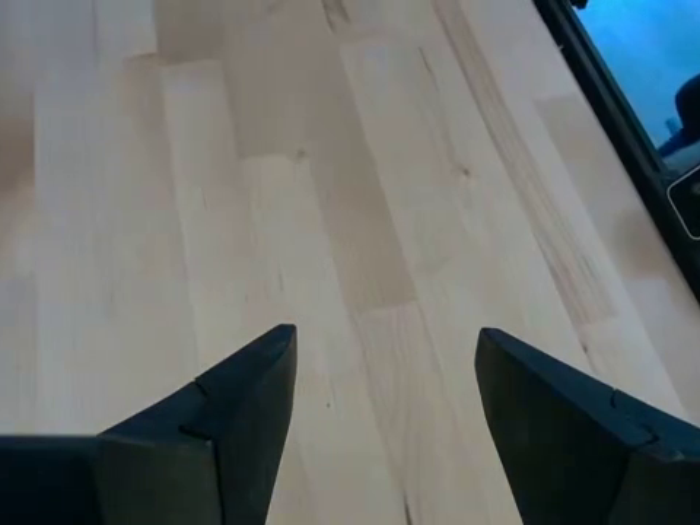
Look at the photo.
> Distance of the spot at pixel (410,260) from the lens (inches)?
12.6 in.
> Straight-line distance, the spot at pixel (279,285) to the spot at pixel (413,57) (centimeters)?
22.4 cm.
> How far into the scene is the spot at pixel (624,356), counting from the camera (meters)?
0.304 m.
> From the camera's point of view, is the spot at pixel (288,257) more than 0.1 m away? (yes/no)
Yes.
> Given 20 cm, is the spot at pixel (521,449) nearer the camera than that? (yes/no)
Yes.
